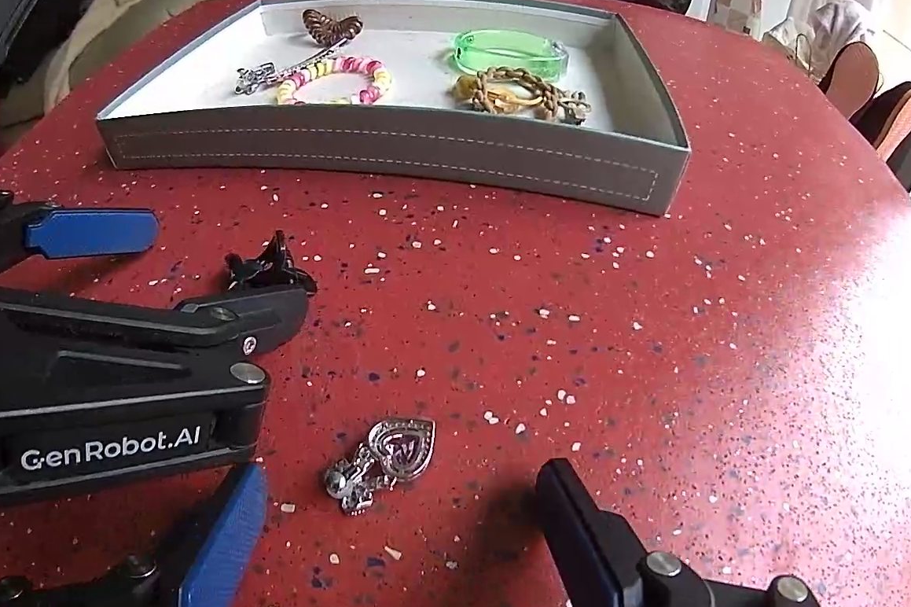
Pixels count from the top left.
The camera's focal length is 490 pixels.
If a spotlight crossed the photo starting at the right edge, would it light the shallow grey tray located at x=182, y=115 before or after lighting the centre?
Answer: after
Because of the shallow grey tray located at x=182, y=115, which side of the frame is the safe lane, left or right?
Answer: right
